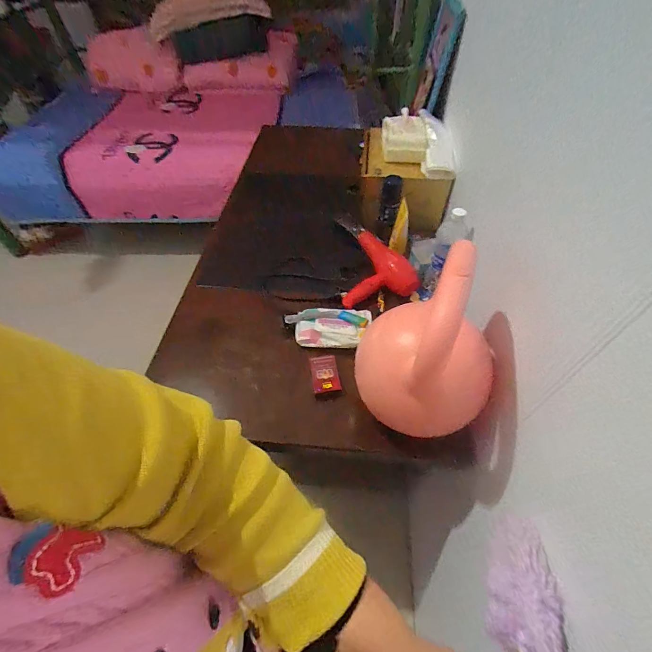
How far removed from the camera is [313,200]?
1.174m

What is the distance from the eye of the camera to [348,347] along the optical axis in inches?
31.32

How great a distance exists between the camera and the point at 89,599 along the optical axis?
0.613 ft

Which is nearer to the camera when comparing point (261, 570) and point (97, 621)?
point (97, 621)

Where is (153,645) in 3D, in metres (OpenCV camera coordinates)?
(-0.112, 0.206, 0.226)

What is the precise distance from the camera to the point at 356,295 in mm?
899

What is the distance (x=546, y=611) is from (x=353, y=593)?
25.8 cm

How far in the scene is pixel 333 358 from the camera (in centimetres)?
76.1

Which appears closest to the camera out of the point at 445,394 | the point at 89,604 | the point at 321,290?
the point at 89,604

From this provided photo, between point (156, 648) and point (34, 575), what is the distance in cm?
12.3

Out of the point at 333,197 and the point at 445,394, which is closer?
the point at 445,394

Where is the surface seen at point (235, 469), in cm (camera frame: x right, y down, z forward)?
(-7.3, 11.6, 28.3)

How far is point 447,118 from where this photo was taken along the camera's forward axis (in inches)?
40.72

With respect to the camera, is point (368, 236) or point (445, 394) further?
point (368, 236)

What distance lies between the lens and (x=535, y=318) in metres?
1.067

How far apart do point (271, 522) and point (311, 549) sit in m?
0.039

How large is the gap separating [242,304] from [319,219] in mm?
454

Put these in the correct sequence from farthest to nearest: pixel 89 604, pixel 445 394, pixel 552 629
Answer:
pixel 445 394 → pixel 552 629 → pixel 89 604

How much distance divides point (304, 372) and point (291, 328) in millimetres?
120

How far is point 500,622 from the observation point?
0.378 m

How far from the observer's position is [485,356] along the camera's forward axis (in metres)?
0.619

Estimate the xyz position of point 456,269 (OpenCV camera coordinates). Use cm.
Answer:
(17.1, -7.4, 45.9)

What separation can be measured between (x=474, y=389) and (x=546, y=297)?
63.9 cm
